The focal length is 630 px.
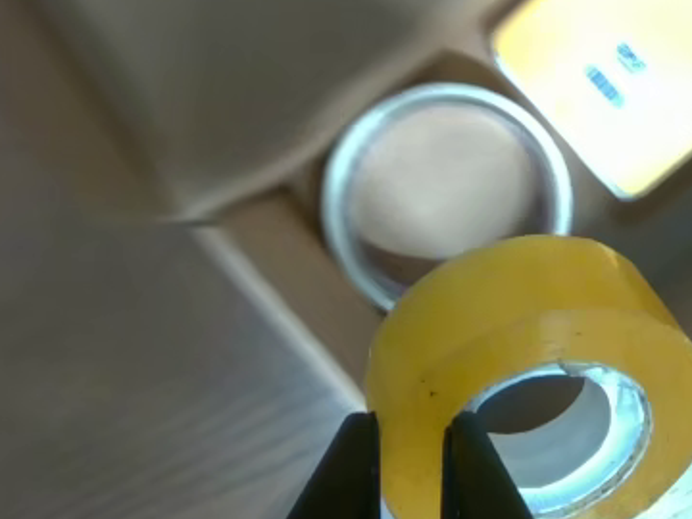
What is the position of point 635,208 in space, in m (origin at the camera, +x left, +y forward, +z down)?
(-0.118, 0.244, -0.021)

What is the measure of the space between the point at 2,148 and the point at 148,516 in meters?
0.171

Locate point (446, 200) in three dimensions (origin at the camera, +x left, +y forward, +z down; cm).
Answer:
(-4.1, 25.1, -2.4)

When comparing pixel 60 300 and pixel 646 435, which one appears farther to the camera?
pixel 60 300

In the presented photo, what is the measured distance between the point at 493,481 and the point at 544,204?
0.194 m

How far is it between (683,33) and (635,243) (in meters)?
0.084

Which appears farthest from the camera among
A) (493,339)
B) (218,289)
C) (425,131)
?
(218,289)

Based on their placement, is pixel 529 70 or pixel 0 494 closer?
pixel 529 70

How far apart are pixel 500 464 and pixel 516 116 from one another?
190 millimetres

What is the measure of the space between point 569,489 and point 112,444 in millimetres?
234

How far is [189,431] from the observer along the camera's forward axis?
0.284 m

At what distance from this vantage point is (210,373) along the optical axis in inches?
10.92

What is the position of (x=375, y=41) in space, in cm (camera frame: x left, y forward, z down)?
(-0.8, 15.1, -5.4)

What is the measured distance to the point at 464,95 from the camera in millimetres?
239

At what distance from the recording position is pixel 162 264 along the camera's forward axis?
0.881ft

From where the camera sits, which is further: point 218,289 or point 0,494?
point 0,494

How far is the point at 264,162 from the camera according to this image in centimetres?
15.8

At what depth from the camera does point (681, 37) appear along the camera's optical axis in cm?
20.7

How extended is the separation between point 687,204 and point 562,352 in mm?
187

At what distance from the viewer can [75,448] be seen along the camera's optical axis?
11.43 inches

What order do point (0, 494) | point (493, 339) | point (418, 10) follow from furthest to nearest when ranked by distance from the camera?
point (0, 494) → point (418, 10) → point (493, 339)

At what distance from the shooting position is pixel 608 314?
8.8 centimetres

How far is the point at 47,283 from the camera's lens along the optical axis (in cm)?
27.5
